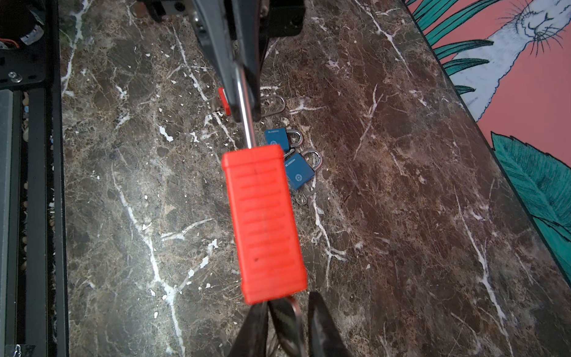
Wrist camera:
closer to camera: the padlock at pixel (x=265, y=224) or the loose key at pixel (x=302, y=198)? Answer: The padlock.
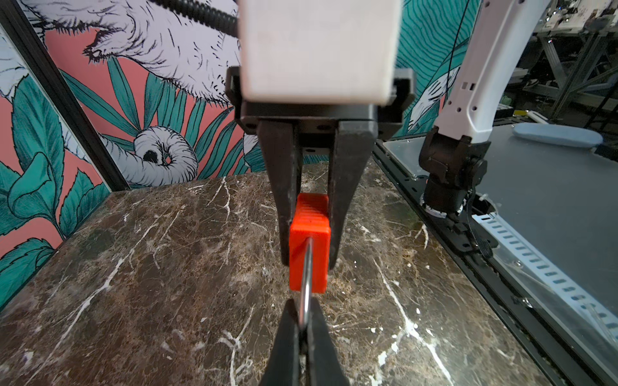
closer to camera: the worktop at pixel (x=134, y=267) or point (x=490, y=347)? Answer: Point (x=490, y=347).
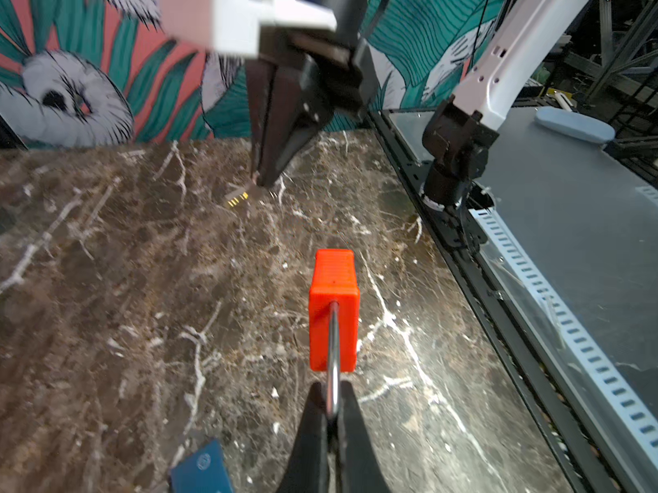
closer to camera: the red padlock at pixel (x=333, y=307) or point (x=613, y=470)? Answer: The red padlock at pixel (x=333, y=307).
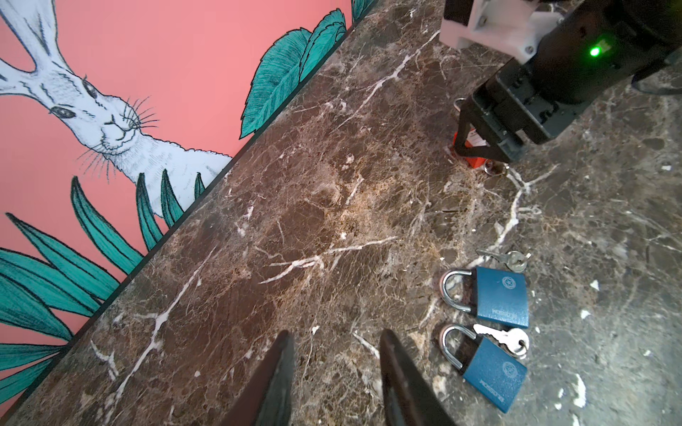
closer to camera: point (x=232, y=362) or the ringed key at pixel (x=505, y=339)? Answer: The ringed key at pixel (x=505, y=339).
